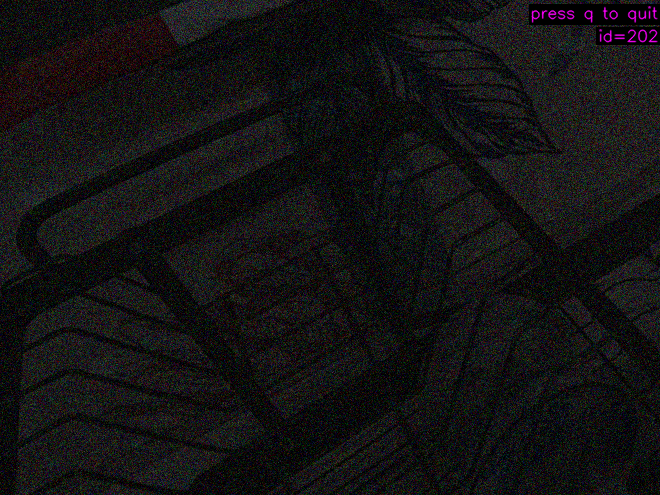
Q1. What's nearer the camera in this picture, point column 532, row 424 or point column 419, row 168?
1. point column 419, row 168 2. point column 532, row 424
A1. 2

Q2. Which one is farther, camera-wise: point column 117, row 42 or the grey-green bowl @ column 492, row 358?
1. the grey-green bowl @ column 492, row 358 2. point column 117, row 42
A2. 1

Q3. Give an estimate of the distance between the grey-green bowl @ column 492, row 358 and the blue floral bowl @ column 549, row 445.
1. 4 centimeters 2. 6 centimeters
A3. 2

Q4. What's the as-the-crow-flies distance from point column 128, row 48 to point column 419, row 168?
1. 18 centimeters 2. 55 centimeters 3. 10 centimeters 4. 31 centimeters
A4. 4

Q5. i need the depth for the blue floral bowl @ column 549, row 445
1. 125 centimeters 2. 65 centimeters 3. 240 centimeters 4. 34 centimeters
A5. 4

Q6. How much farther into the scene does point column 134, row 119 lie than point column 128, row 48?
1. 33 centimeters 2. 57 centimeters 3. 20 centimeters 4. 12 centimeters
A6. 3

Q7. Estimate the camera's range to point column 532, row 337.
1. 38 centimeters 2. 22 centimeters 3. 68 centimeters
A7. 1

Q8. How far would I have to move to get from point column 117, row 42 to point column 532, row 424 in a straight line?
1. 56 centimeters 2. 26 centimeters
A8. 2

